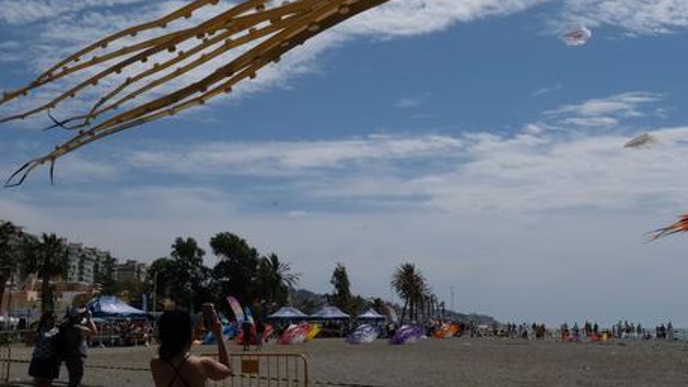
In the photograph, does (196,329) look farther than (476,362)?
No

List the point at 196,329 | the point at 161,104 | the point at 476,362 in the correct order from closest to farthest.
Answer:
the point at 196,329
the point at 161,104
the point at 476,362

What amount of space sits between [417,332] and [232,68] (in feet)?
178

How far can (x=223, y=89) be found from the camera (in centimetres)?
1403

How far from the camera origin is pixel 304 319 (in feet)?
247

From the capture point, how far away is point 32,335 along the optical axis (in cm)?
5585

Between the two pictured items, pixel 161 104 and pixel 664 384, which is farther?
pixel 664 384

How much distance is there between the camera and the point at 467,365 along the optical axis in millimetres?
30555

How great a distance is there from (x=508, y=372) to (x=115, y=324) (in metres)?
45.2

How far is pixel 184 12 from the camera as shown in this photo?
1264 cm

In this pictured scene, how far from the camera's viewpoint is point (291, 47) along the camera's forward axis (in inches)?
538

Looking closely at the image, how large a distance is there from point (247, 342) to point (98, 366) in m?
16.2

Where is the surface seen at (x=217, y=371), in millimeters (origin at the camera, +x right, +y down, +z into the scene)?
(-844, 1175, 5273)

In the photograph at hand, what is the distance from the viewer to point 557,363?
1249 inches

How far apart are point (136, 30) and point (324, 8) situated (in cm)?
316

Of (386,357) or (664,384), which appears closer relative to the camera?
(664,384)

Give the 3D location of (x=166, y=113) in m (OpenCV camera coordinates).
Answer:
(-3.27, -1.47, 14.33)

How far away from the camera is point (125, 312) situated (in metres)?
50.2

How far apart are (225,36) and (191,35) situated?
1.79 feet

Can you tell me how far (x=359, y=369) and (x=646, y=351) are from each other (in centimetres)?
2337

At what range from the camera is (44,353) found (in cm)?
1408

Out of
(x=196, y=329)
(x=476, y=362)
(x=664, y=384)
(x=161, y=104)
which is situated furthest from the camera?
(x=476, y=362)

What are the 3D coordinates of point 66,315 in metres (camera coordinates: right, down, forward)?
(-5.19, 2.27, 14.73)
